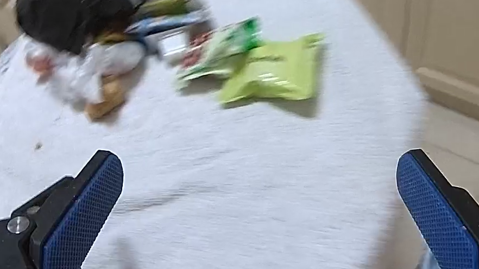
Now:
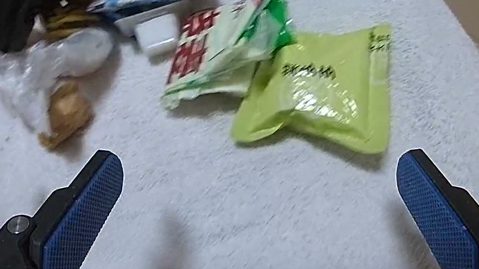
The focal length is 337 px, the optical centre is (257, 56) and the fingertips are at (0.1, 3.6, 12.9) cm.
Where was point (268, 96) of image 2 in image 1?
[242, 75]
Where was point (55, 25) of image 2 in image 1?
[102, 40]
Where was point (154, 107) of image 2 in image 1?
[169, 91]
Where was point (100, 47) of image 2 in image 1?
[134, 55]
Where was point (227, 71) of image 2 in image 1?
[217, 60]
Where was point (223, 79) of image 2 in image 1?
[215, 65]
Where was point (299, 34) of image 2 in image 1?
[263, 42]
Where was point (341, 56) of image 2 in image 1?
[286, 51]
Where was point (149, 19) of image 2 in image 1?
[168, 36]
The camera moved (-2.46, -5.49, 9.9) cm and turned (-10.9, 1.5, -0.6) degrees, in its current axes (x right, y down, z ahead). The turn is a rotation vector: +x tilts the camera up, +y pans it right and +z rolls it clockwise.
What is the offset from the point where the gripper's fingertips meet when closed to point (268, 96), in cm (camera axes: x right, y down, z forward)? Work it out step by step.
Same point in image 1: (242, 75)
Lens distortion: small
Without the rotation = (242, 75) rotated by (10.9, -1.5, 0.6) degrees = (233, 10)
Disparity in y = 10 − 96 = -86 px
Pixels from centre = 10 − 56 = -46 px
Depth = (focal length × move down − pixels from centre × move ahead) ÷ disparity = (337 × (-5.49) − (-46) × 9.9) ÷ (-86) = (-1850.13 − (-455.4)) ÷ (-86) = -1394.73 ÷ (-86) = 16.2 cm
Right of the camera = (x − centre x) × depth ÷ focal length = (268 − 257) × 16.2 ÷ 337 = 0.5 cm
Down from the camera = (y − centre y) × depth ÷ focal length = (96 − 56) × 16.2 ÷ 337 = 1.9 cm
From the fingertips = (right, down, depth) − fingertips = (0.5, 1.9, 16.2) − (0.1, 3.6, 12.9) = (0.4, -1.7, 3.3) cm
Would closing now pinch that exact spot? no
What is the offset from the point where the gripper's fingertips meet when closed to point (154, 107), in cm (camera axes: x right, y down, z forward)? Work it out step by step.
Same point in image 1: (169, 91)
Lens distortion: small
Without the rotation = (169, 91) rotated by (10.9, -1.5, 0.6) degrees = (160, 26)
Disparity in y = 26 − 107 = -81 px
Pixels from centre = 26 − 56 = -30 px
Depth = (focal length × move down − pixels from centre × move ahead) ÷ disparity = (337 × (-5.49) − (-30) × 9.9) ÷ (-81) = (-1850.13 − (-297)) ÷ (-81) = -1553.13 ÷ (-81) = 19.2 cm
Right of the camera ≈ -6.1 cm
Down from the camera ≈ 3.0 cm
From the fingertips = (right, down, depth) − fingertips = (-6.1, 3.0, 19.2) − (0.1, 3.6, 12.9) = (-6.2, -0.6, 6.3) cm
Would closing now pinch that exact spot? no
